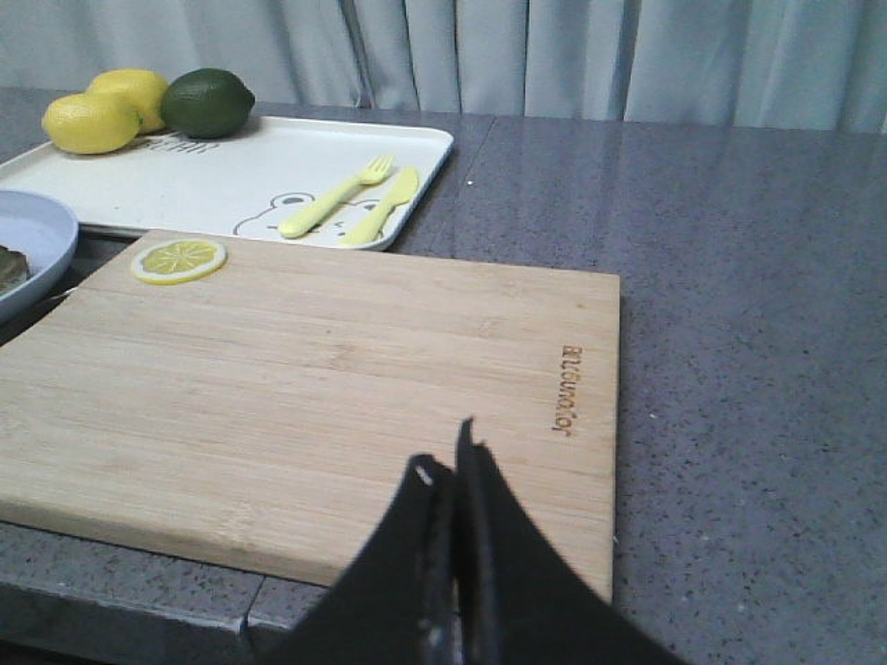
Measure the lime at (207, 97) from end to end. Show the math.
True size ≈ 6.5 cm
Opposite edges: (207, 68), (207, 137)
Size in the image = 137 − 68 = 69 px
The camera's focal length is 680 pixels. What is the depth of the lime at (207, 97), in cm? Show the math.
Depth = focal length × true size ÷ size in the image = 680 × 6.5 ÷ 69 = 64.1 cm
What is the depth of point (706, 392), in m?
0.360
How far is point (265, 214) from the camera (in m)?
0.546
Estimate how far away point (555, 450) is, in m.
0.302
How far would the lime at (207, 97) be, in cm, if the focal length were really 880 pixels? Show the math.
Depth = focal length × true size ÷ size in the image = 880 × 6.5 ÷ 69 = 82.9 cm
